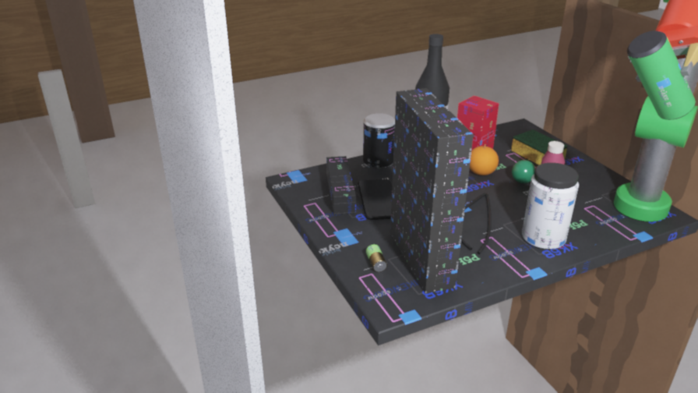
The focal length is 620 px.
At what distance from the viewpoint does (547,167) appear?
1.146 meters

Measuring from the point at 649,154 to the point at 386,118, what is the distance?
21.69 inches

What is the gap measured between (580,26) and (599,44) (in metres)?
0.074

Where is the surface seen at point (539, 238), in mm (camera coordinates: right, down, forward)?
(358, 78, 1165)

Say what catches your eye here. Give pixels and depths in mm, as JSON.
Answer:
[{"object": "box", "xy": [429, 187], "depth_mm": 975}, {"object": "ball", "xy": [523, 171], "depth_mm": 1355}, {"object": "battery", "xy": [376, 258], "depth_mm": 1114}]

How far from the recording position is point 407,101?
102.7 centimetres

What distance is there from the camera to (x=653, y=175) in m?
1.223

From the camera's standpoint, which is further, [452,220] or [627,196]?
[627,196]

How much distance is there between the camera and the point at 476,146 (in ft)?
4.815

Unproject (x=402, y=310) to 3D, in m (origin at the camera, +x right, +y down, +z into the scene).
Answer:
(0.089, 0.190, 1.034)

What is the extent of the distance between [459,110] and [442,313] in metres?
0.592

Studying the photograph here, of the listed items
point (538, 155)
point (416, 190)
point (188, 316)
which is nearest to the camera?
point (416, 190)

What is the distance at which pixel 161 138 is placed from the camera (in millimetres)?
1218

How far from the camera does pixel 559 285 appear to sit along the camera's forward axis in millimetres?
1843

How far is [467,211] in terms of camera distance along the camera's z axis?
50.76 inches

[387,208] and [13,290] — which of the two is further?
[13,290]

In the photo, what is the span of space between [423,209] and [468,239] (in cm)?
22.6

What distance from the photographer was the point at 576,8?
60.56 inches
